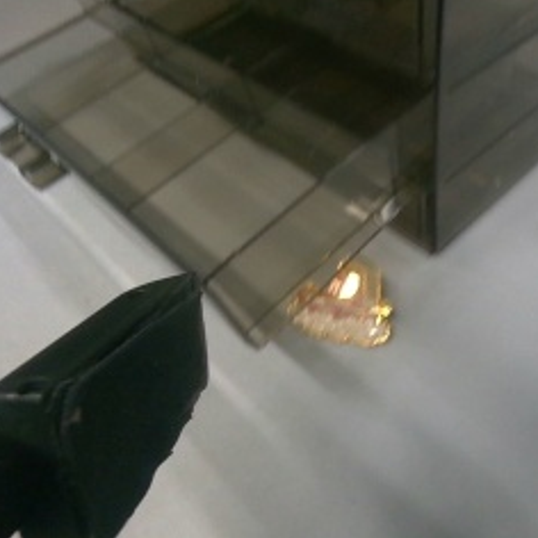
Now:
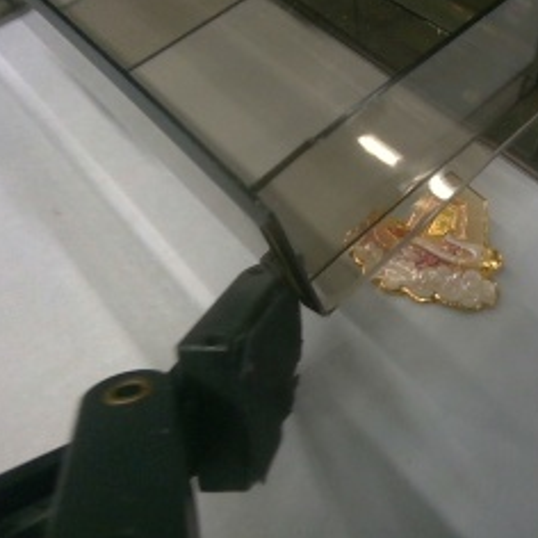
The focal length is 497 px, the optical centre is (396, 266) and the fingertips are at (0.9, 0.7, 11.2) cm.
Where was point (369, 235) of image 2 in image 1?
[295, 294]
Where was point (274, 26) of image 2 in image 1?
[245, 154]
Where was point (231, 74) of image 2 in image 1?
[213, 193]
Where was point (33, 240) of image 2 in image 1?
[71, 320]
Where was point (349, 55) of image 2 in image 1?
[293, 171]
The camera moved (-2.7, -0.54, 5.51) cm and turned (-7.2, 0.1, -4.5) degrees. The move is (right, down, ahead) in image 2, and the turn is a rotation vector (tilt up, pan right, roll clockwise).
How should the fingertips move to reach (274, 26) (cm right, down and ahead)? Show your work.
Match in image 1: (245, 154)
Lens distortion: small
With the camera's turn undone = (245, 154) rotated by (7.2, -0.1, 4.5) degrees = (250, 74)
Parallax in y = 74 - 26 = 48 px
Pixels from centre = 74 - 266 = -192 px
Depth = (focal length · move down - pixels from centre · move ahead) / parallax = (497 · (-0.54) - (-192) · 5.51) / 48 = (-268.38 - (-1057.92)) / 48 = 789.54 / 48 = 16.4 cm
Right of the camera = (x - centre x) · depth / focal length = (274 - 396) · 16.4 / 497 = -4.0 cm
Down from the camera = (y - centre y) · depth / focal length = (26 - 266) · 16.4 / 497 = -7.9 cm
From the fingertips = (right, down, depth) - fingertips = (-4.0, -7.9, 16.4) - (0.9, 0.7, 11.2) = (-4.9, -8.6, 5.2) cm
Between the fingers? no
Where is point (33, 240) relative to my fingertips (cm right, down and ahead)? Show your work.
Match in image 1: (71, 320)
Lens distortion: small
With the camera's turn undone = (71, 320) rotated by (7.2, -0.1, 4.5) degrees = (70, 232)
Parallax in x = 70 - 33 = 37 px
Pixels from centre = 70 - 396 = -326 px
Depth = (focal length · move right - pixels from centre · move ahead) / parallax = (497 · (-2.7) - (-326) · 5.51) / 37 = (-1341.9 - (-1796.26)) / 37 = 454.36 / 37 = 12.3 cm
Right of the camera ≈ -9.1 cm
Down from the camera ≈ -0.6 cm
From the fingertips = (right, down, depth) - fingertips = (-9.1, -0.6, 12.3) - (0.9, 0.7, 11.2) = (-10.0, -1.3, 1.1) cm
Between the fingers? no
